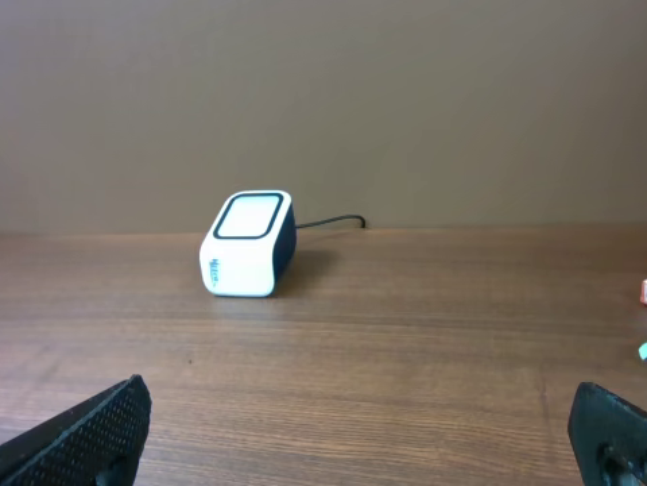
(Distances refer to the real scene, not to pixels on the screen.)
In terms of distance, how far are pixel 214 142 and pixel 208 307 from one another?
0.255m

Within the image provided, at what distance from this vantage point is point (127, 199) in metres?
0.717

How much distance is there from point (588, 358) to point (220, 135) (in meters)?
0.525

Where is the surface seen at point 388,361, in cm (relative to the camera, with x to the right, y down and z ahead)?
(5.7, 10.2, 37.7)

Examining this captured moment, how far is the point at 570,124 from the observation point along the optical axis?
0.508 m

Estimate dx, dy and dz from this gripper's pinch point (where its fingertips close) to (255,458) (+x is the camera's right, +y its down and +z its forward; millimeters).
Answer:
(-55, 115, 214)

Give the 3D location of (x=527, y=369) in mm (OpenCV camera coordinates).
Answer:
(166, 103, 343)

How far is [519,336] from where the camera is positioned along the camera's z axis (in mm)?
377

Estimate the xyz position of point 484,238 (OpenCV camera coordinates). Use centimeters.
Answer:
(21.1, -0.6, 55.5)

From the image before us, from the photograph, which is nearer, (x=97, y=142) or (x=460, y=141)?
(x=460, y=141)

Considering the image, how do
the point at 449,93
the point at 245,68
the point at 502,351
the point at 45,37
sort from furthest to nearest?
the point at 45,37
the point at 245,68
the point at 449,93
the point at 502,351

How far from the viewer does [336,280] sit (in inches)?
20.31

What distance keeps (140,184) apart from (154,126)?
0.327 feet

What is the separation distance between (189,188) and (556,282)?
1.716ft

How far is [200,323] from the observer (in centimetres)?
47.4

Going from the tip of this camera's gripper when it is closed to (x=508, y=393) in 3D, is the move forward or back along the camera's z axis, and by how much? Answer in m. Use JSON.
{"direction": "forward", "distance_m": 0.228}

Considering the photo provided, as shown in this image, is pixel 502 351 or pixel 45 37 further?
pixel 45 37

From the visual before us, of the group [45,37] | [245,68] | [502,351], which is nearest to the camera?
[502,351]

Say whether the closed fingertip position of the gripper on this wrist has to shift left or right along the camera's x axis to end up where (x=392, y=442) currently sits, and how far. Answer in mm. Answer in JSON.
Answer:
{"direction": "right", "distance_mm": 41}

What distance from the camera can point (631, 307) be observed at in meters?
0.390

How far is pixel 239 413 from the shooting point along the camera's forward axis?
0.349 meters

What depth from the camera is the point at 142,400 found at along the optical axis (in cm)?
9.6

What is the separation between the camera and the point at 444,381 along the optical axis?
1.132 feet

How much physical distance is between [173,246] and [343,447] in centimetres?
45.8

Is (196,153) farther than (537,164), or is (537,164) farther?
(196,153)

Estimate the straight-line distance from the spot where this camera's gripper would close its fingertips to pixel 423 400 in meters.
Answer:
0.261

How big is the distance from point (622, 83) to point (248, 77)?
0.457 meters
